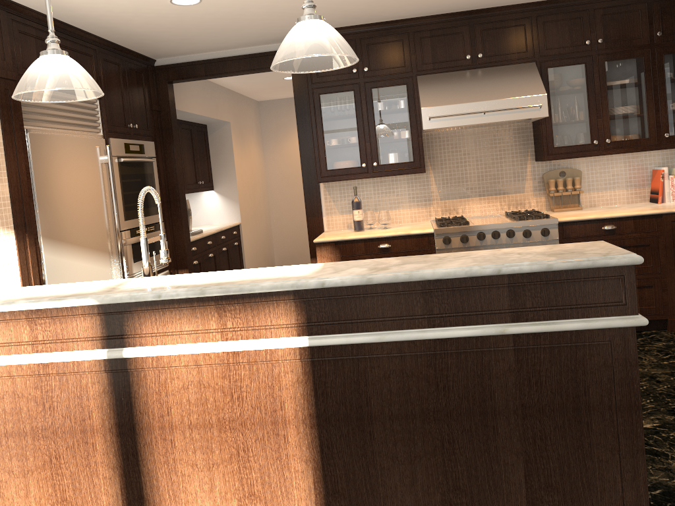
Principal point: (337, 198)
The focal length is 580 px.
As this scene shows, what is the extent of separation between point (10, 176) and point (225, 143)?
4123mm

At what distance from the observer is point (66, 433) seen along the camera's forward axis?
6.52ft

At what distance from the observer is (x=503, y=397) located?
180 cm

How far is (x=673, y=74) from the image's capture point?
14.7 feet

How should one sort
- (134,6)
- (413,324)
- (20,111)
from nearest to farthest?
(413,324), (20,111), (134,6)

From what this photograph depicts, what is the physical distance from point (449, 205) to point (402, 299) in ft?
10.9

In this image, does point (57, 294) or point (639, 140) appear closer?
point (57, 294)

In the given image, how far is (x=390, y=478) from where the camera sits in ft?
6.10

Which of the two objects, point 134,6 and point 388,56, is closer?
point 134,6

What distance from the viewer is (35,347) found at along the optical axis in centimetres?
197

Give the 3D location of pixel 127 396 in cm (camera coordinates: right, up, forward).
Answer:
(-70, -67, 195)

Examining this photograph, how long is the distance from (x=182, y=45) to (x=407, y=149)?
2.06m

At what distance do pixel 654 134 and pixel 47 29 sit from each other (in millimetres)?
4429

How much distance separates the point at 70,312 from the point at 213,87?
201 inches

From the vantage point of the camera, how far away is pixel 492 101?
4373 millimetres

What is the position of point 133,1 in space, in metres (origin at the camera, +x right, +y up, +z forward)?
(-1.26, 1.22, 3.60)

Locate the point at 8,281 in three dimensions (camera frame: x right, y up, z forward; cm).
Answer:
(-178, -45, 315)

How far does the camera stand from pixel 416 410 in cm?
184

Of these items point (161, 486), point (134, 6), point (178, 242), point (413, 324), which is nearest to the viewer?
point (413, 324)

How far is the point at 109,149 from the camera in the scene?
4.24m

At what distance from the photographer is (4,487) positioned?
79.8 inches

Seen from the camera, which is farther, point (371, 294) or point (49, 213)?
point (49, 213)

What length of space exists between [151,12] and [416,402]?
10.3 ft
